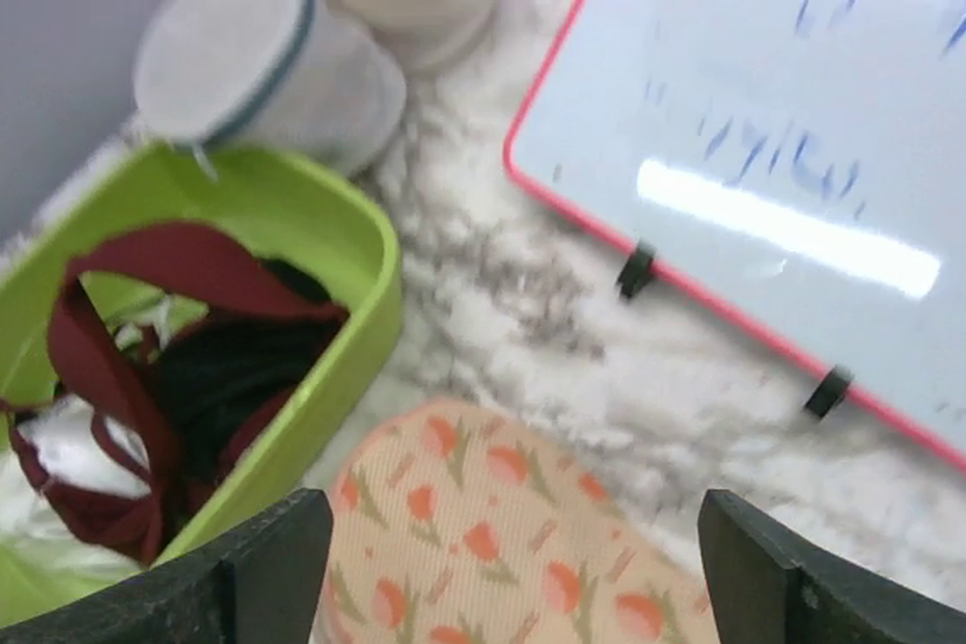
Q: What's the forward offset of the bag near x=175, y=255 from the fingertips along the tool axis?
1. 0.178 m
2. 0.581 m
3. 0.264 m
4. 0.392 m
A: 3.
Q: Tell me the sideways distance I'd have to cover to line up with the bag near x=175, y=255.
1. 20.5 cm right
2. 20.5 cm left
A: 2.
